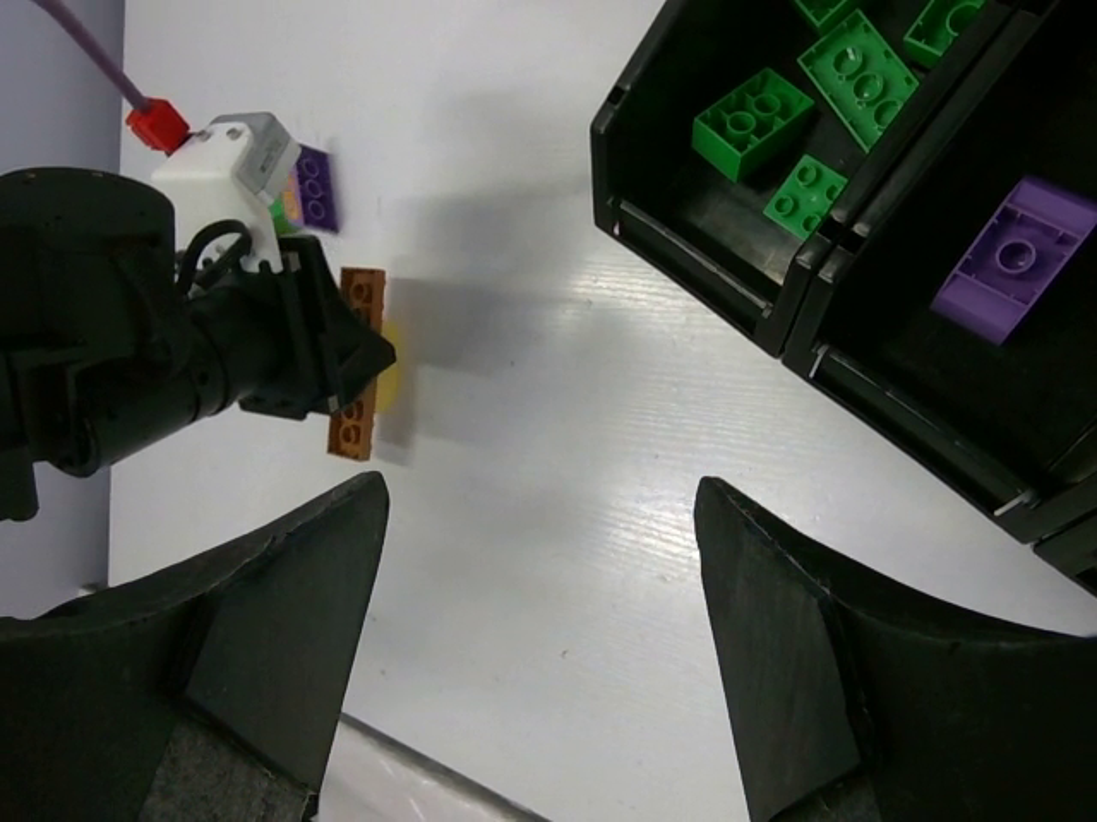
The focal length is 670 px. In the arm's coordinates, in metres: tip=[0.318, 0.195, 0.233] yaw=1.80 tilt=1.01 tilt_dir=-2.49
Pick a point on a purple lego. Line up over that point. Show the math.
Purple lego: pixel (1041, 223)
Where the gripper would land: (793, 449)
Error right in the image ≈ 0.099 m
Error up in the image ≈ 0.091 m
Image right, in the arm's axes = (cos(yaw), sin(yaw)) = (cos(1.80), sin(1.80)) = (-0.227, 0.974)
Image up, in the arm's axes = (-sin(yaw), cos(yaw)) = (-0.974, -0.227)
Move = error right * image right + error up * image up = 0.099 * (-0.227, 0.974) + 0.091 * (-0.974, -0.227) = (-0.111, 0.076) m
Goal = tip + move = (0.318, 0.195) + (-0.111, 0.076) = (0.207, 0.271) m
Length of the move = sqrt((-0.111)^2 + 0.076^2) = 0.135 m
Lined up to begin with (within 0.02 m)? 0.135 >= 0.02, so no
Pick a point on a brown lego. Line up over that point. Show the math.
Brown lego: pixel (360, 283)
Where the gripper would land: (793, 449)
Error right in the image ≈ -0.255 m
Error up in the image ≈ 0.100 m
Image right, in the arm's axes = (cos(yaw), sin(yaw)) = (cos(1.80), sin(1.80)) = (-0.227, 0.974)
Image up, in the arm's axes = (-sin(yaw), cos(yaw)) = (-0.974, -0.227)
Move = error right * image right + error up * image up = -0.255 * (-0.227, 0.974) + 0.100 * (-0.974, -0.227) = (-0.040, -0.271) m
Goal = tip + move = (0.318, 0.195) + (-0.040, -0.271) = (0.278, -0.076) m
Length of the move = sqrt((-0.040)^2 + (-0.271)^2) = 0.274 m
Lined up to begin with (within 0.02 m)? 0.274 >= 0.02, so no
